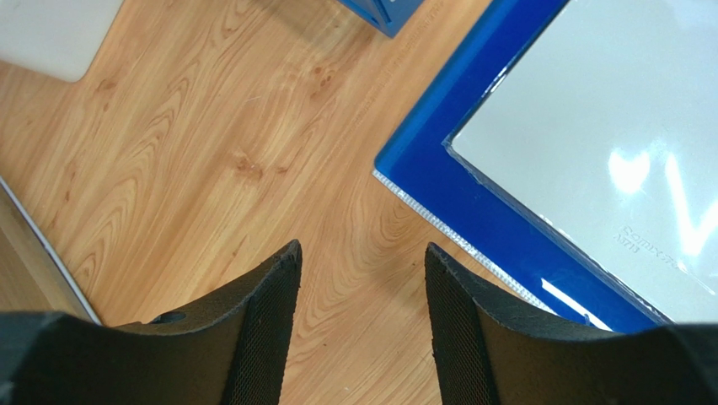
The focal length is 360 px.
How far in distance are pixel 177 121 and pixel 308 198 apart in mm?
144

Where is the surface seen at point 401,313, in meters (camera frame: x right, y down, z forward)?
(0.024, 0.071, 0.241)

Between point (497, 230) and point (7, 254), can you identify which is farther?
point (7, 254)

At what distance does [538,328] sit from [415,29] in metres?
0.228

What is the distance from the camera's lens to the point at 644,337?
3.8 centimetres

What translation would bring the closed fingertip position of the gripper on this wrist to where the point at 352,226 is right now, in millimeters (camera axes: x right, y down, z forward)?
(-7, -4, 105)

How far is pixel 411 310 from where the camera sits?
23.9 cm

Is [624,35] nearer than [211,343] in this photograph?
No

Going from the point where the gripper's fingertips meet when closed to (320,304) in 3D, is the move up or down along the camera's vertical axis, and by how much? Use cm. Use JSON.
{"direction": "down", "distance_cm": 5.1}

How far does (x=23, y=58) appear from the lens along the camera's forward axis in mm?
309

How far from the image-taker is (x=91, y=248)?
1.111 ft

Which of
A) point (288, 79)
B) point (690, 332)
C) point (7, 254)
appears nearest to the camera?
point (690, 332)

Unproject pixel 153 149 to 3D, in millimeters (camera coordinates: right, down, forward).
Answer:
(-186, -50, 318)

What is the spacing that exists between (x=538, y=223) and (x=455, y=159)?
0.061 metres

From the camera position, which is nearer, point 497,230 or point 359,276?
point 497,230

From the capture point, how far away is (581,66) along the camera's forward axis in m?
0.207

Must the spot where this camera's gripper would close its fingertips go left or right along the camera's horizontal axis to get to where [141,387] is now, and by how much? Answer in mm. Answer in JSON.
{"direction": "left", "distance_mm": 29}

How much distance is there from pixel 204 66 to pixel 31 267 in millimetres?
258

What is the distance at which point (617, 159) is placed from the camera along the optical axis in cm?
19.5

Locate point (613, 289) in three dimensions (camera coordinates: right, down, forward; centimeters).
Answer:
(13.4, 4.5, 19.4)

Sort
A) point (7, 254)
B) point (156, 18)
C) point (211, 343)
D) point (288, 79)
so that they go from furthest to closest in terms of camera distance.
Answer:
1. point (7, 254)
2. point (156, 18)
3. point (288, 79)
4. point (211, 343)

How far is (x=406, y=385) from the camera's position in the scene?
9.37 inches

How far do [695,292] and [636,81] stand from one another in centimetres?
11.3

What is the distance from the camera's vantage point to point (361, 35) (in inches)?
10.16

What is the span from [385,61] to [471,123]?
77 mm

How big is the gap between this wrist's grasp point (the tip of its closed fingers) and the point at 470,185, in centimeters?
10.7

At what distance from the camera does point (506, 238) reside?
0.719 feet
